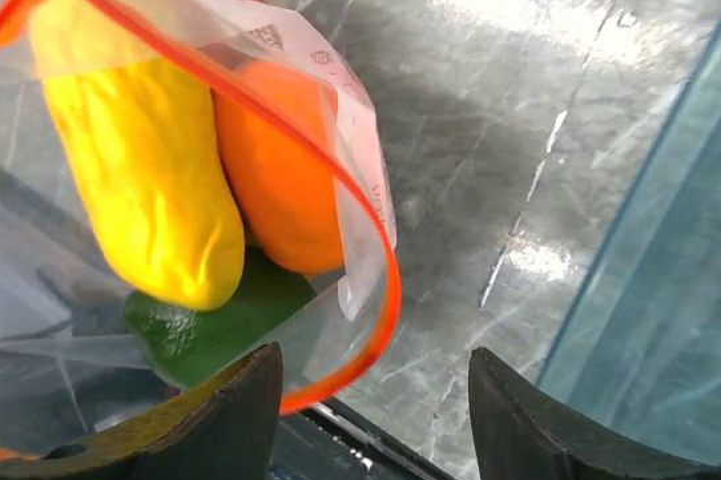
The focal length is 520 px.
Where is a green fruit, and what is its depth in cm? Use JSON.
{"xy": [189, 343], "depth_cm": 20.2}
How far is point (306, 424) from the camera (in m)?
0.37
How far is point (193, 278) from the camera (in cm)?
15.4
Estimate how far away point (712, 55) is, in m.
0.20
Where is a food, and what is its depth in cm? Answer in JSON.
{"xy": [136, 122], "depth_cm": 14.8}
